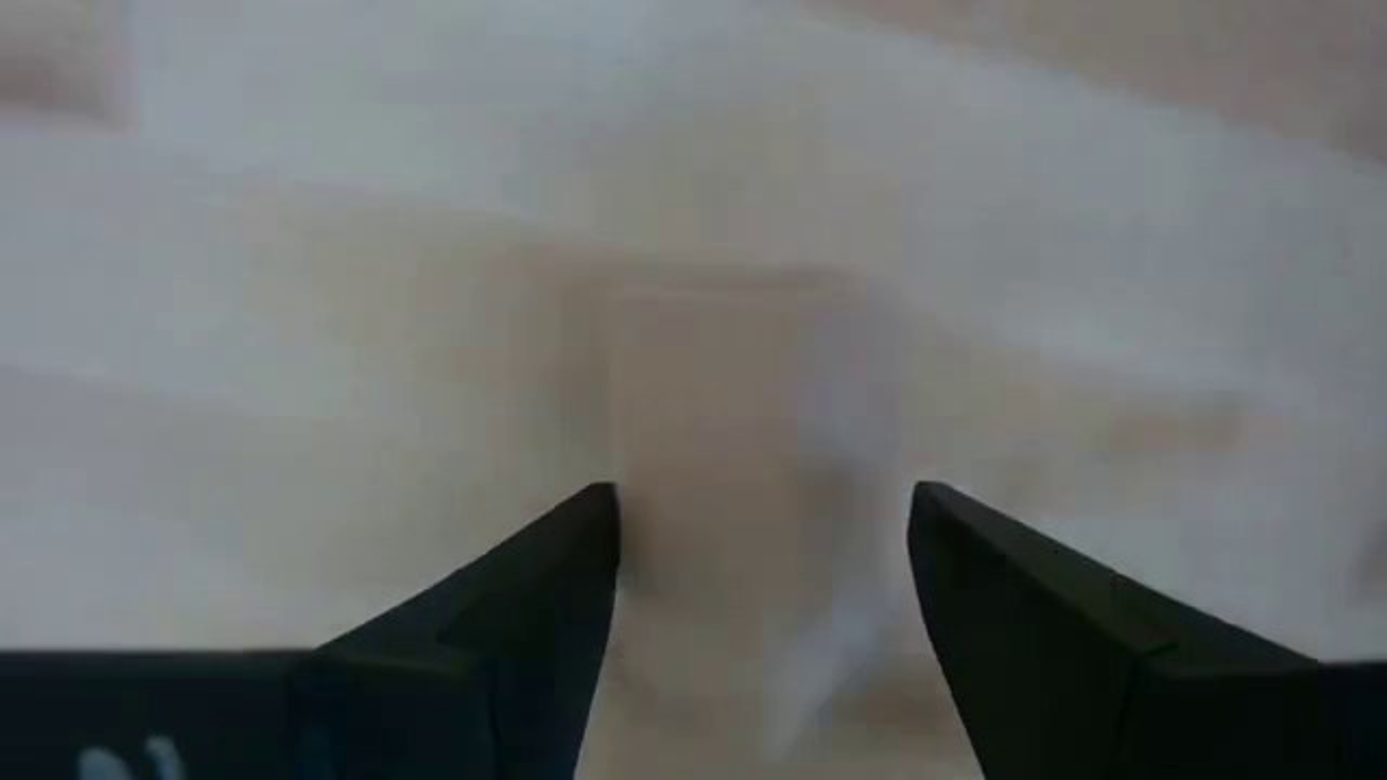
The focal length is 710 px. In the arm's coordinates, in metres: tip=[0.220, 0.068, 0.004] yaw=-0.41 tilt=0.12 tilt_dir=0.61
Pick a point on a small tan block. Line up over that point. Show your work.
Small tan block: at (727, 401)
Where the gripper would land: (758, 476)
Error right in the image ≈ -0.006 m
Error up in the image ≈ 0.014 m
Image right, in the arm's axes = (cos(yaw), sin(yaw)) = (cos(-0.41), sin(-0.41)) = (0.917, -0.399)
Image up, in the arm's axes = (-sin(yaw), cos(yaw)) = (0.399, 0.917)
Move = error right × image right + error up × image up = -0.006 × (0.917, -0.399) + 0.014 × (0.399, 0.917) = (0.000, 0.015) m
Goal = tip + move = (0.220, 0.068) + (0.000, 0.015) = (0.220, 0.083) m
Length of the move = √(0.000² + 0.015²) = 0.015 m
Lined up before moving (within 0.02 m)? 0.015 < 0.02, so yes
